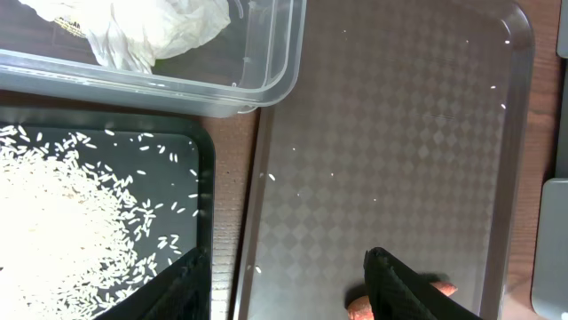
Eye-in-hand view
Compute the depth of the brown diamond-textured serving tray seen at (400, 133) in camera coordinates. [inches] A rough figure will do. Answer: 11
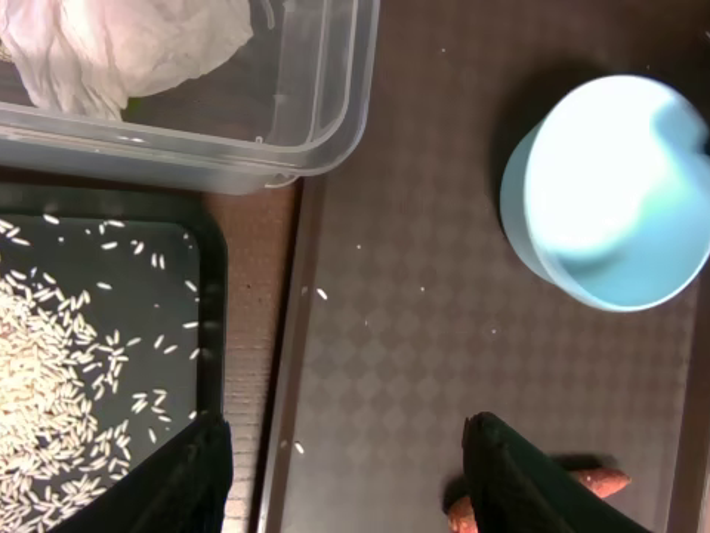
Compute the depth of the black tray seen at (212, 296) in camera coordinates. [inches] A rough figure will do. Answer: 9
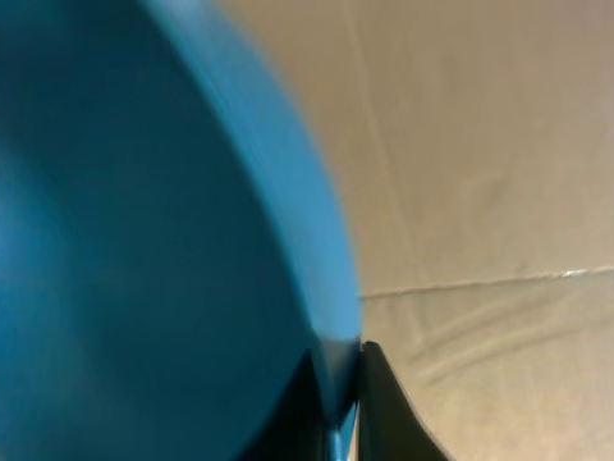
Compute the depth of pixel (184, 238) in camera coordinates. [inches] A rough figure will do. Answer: 5
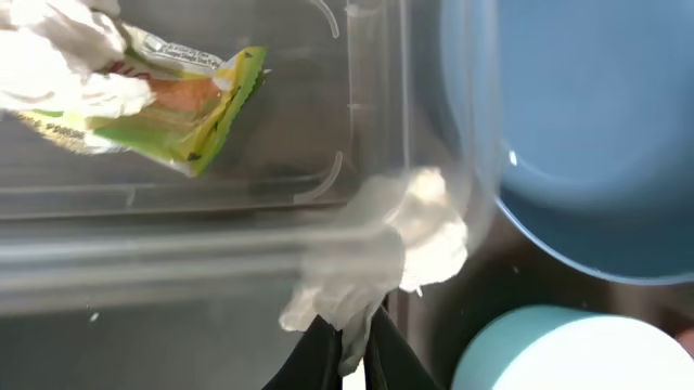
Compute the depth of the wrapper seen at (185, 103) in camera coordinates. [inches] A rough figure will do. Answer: 5
